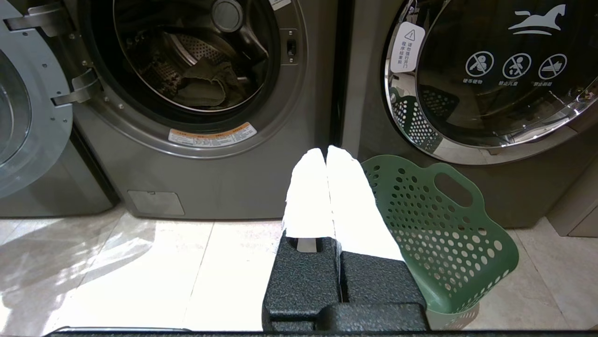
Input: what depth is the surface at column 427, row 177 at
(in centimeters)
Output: Roughly 75.0 cm.
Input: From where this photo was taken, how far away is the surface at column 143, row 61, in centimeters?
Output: Around 86.7 cm.
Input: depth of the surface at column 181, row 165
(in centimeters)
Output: Close to 87.0 cm.
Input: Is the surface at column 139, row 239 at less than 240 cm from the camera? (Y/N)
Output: Y.
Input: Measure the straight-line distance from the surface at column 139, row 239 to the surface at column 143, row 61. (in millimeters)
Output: roughly 563 mm
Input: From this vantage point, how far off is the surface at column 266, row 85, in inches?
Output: 28.8 in or so.
